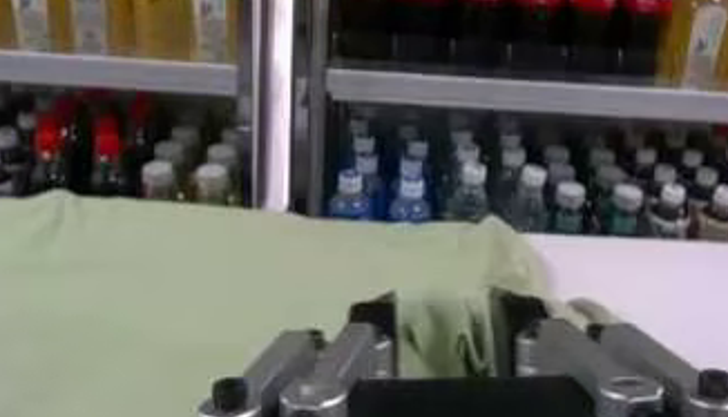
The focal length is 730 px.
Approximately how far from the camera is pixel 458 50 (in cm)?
91.5

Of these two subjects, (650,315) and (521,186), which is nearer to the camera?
(650,315)

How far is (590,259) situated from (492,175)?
2.086 feet

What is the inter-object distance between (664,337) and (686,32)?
676mm

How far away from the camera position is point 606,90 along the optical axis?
2.932 feet

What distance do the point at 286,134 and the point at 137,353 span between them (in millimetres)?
531

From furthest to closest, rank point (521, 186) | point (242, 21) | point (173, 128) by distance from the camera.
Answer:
1. point (173, 128)
2. point (521, 186)
3. point (242, 21)

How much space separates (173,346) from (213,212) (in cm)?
11.3

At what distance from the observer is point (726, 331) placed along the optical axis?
34.3cm

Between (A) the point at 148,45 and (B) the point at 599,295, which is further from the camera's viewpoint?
(A) the point at 148,45

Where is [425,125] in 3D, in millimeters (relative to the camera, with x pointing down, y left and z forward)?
(-132, -99, 1153)

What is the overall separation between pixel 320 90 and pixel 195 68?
156mm

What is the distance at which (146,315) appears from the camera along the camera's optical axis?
333 millimetres

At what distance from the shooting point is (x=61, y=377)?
0.298 meters

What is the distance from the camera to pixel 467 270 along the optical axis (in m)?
0.373

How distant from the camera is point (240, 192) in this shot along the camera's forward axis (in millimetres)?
1006

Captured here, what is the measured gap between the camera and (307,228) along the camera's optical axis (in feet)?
1.327

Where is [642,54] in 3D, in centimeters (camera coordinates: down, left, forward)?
(-20.0, -36.2, 91.0)

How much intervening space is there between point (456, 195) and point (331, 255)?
23.91 inches

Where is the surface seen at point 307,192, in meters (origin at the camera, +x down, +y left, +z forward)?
(-0.021, 0.069, 0.932)

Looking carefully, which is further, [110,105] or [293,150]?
[110,105]

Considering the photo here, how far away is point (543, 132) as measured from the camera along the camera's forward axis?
1154mm

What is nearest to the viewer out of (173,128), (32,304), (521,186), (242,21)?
(32,304)
